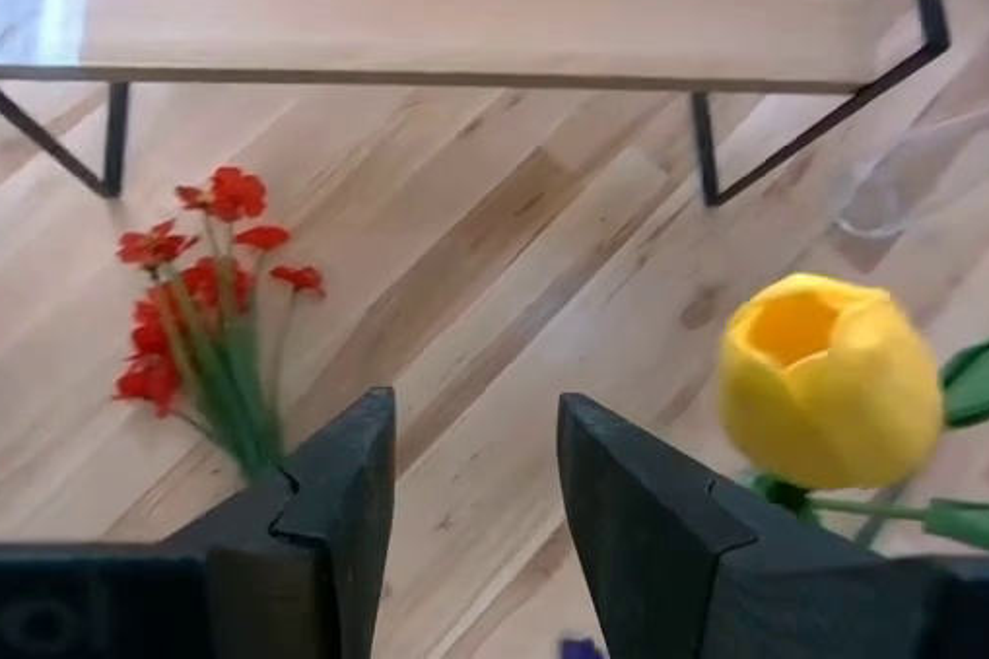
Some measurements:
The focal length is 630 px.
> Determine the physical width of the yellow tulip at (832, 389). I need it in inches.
1.4 in
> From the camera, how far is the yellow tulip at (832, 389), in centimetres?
9.3 cm
